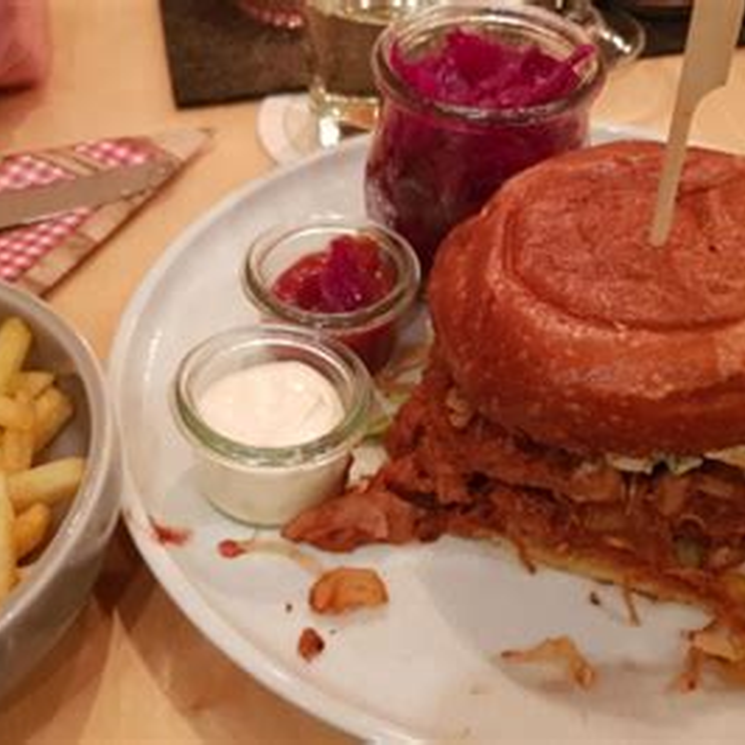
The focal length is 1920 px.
**Question:** Tell me the width of the small glass jar seen at x=284, y=463 in the real world.
Options: 53 mm | 82 mm
**Answer:** 53 mm

**Question:** Please tell me how long the pink pickled cabbage seen at x=466, y=149 is.
Options: 82 mm | 53 mm
**Answer:** 82 mm

**Question:** Calculate the distance from the small glass jar seen at x=284, y=463 to the burger seen at x=634, y=385.
Options: 46 mm | 95 mm | 395 mm | 193 mm
**Answer:** 95 mm

**Question:** Find the depth of the sesame-free brioche bun.
Options: 1612 mm | 876 mm | 476 mm
**Answer:** 476 mm

